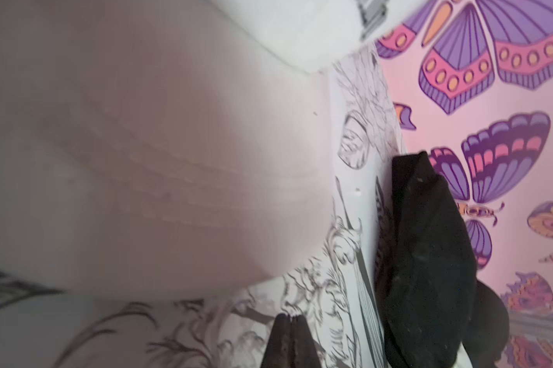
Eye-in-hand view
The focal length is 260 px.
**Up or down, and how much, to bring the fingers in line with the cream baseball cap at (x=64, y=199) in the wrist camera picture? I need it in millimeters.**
up by 55mm

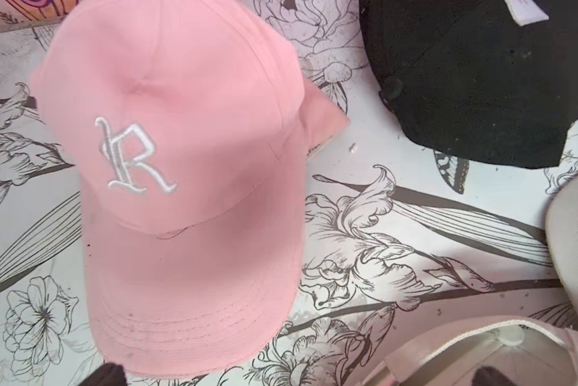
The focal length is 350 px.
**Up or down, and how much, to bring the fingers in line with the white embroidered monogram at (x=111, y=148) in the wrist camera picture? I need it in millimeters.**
up by 22mm

